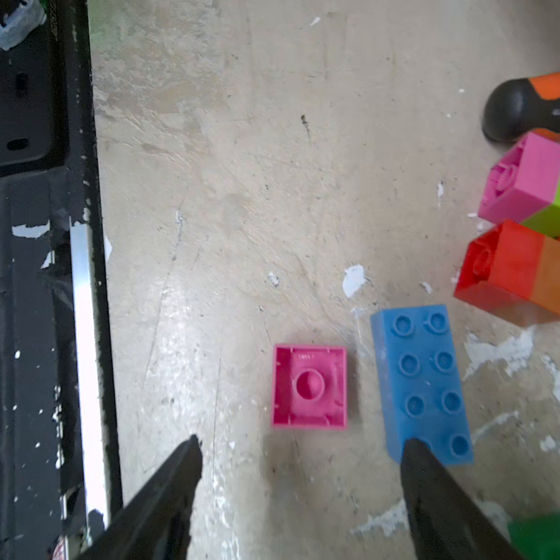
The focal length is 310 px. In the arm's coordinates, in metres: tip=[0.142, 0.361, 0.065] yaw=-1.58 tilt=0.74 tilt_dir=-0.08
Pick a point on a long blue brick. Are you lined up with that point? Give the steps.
Long blue brick: at (423, 383)
Where the gripper would land if lowered vertically: (294, 435)
Offset right in the image ≈ 0.057 m
Offset up in the image ≈ 0.020 m
Image right, in the arm's axes = (cos(yaw), sin(yaw)) = (cos(-1.58), sin(-1.58)) = (-0.009, -1.000)
Image up, in the arm's axes = (-sin(yaw), cos(yaw)) = (1.000, -0.009)
Move = offset right × image right + offset up × image up = 0.057 × (-0.009, -1.000) + 0.020 × (1.000, -0.009) = (0.019, -0.057) m
Goal = tip + move = (0.142, 0.361) + (0.019, -0.057) = (0.161, 0.304) m
Distance to move = √(0.019² + (-0.057)²) = 0.060 m
Lined up (within 0.02 m)? 0.060 ≥ 0.02, so no
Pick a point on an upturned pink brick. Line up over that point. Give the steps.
Upturned pink brick: at (308, 388)
Where the gripper would land if lowered vertically: (294, 435)
Offset right in the image ≈ 0.007 m
Offset up in the image ≈ 0.017 m
Image right, in the arm's axes = (cos(yaw), sin(yaw)) = (cos(-1.58), sin(-1.58)) = (-0.009, -1.000)
Image up, in the arm's axes = (-sin(yaw), cos(yaw)) = (1.000, -0.009)
Move = offset right × image right + offset up × image up = 0.007 × (-0.009, -1.000) + 0.017 × (1.000, -0.009) = (0.017, -0.007) m
Goal = tip + move = (0.142, 0.361) + (0.017, -0.007) = (0.159, 0.354) m
Distance to move = √(0.017² + (-0.007)²) = 0.018 m
Lined up before the move (within 0.02 m)? 0.018 < 0.02, so yes
